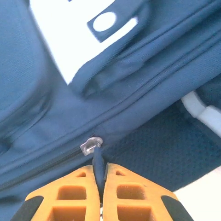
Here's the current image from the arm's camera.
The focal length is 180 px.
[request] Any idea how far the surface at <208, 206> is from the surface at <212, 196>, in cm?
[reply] 0.8 centimetres
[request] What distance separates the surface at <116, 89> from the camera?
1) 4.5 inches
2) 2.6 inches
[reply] 1
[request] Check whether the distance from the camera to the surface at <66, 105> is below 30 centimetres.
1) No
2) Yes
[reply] 2
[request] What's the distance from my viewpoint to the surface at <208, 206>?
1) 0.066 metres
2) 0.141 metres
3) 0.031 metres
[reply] 2
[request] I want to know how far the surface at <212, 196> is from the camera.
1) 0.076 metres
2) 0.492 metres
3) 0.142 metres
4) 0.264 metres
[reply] 3
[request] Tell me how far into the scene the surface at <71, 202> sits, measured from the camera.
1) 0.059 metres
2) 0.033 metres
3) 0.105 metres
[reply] 1
